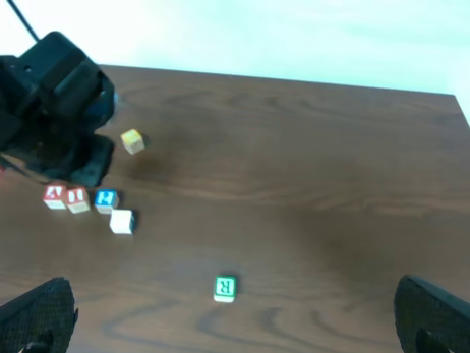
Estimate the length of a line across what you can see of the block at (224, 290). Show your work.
Physical size ≈ 3.6 cm
Opposite edges: (224, 276), (224, 301)
Size in the image = 301 − 276 = 25 px
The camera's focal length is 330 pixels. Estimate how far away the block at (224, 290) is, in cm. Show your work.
Distance = focal length × physical size / size in the image = 330 × 3.6 / 25 = 47.5 cm
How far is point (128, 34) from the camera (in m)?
0.735
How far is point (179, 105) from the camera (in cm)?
72.5
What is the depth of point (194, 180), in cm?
62.2
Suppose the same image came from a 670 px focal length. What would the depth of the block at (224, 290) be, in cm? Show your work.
Distance = focal length × physical size / size in the image = 670 × 3.6 / 25 = 96.5 cm
